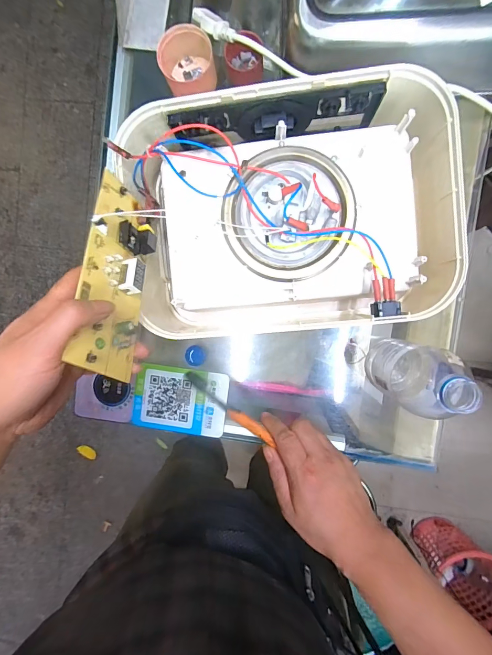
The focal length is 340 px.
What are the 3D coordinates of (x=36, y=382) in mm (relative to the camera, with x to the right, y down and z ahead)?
(-146, 38, 236)

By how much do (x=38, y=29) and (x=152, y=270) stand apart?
72.33 inches

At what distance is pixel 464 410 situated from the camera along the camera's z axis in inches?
10.92

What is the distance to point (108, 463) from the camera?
155.9cm

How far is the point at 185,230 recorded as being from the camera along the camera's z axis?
1.242ft

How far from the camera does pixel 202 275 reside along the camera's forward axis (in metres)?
0.386

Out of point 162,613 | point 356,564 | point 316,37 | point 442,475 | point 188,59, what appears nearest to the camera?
point 162,613

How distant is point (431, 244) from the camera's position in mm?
376

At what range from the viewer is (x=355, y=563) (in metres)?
0.328

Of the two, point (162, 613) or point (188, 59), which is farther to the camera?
point (188, 59)

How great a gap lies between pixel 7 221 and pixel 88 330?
5.298 feet

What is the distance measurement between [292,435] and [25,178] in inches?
67.65

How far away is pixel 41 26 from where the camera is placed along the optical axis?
4.904 ft

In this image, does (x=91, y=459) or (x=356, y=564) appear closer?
(x=356, y=564)

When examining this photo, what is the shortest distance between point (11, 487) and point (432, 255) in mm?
1991

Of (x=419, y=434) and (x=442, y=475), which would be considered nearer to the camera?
(x=419, y=434)

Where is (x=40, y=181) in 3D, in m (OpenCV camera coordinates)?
(-0.915, -0.652, 1.504)

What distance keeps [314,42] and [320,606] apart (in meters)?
0.654

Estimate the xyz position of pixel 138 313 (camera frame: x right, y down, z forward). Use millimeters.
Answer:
(-107, -14, 337)

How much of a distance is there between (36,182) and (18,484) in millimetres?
1406

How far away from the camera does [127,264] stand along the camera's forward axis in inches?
12.74

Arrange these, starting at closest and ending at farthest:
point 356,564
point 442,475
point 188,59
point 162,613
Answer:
point 162,613
point 356,564
point 188,59
point 442,475

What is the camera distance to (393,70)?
321mm
